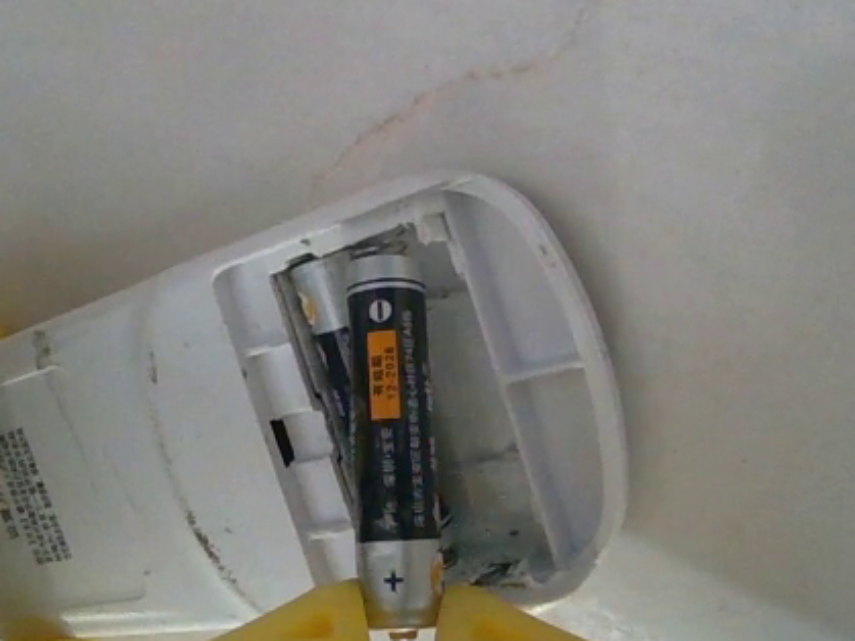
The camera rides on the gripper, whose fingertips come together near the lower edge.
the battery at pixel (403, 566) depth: 92mm
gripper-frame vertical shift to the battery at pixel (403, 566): up: 7mm
